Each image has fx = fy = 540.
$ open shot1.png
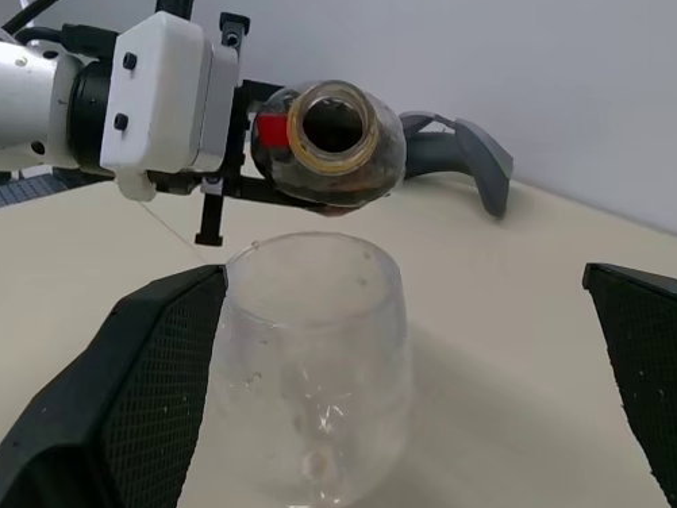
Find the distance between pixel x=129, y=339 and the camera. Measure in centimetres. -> 6.8
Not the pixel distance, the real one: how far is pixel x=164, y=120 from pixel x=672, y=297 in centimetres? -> 15.7
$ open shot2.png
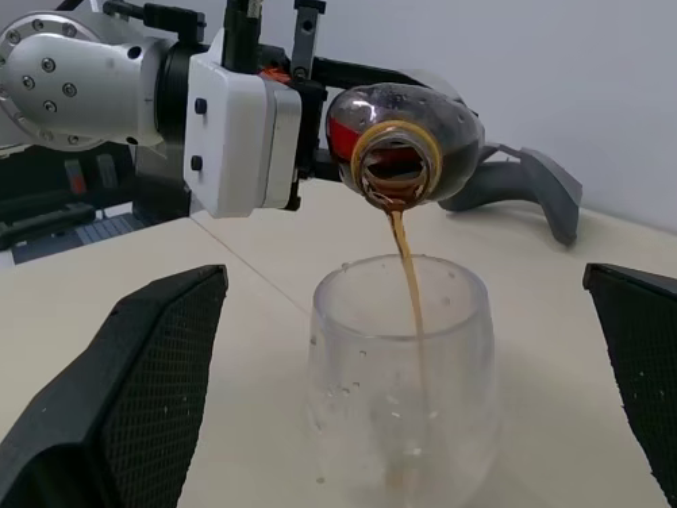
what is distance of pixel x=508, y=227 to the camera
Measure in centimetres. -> 60.9
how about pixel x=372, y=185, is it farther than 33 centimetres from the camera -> No.
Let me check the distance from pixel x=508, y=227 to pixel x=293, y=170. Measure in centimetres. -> 45.6
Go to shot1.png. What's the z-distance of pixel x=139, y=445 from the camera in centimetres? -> 6.6
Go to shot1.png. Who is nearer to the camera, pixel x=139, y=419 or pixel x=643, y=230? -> pixel x=139, y=419
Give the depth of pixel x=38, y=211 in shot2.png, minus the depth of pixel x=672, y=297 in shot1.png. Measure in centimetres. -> 95.6
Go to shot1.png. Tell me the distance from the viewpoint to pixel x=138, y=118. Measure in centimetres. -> 18.1
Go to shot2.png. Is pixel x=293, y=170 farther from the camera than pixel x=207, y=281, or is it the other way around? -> pixel x=293, y=170
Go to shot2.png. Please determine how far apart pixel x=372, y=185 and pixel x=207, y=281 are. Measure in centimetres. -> 10.5
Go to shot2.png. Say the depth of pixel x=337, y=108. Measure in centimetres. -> 19.6
